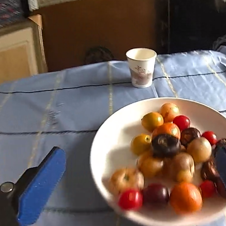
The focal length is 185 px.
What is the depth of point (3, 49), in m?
0.978
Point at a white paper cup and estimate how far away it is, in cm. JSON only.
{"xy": [140, 67], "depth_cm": 42.6}
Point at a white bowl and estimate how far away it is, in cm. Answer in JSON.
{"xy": [110, 140], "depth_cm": 30.3}
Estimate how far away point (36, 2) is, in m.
0.987
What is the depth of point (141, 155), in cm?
25.6
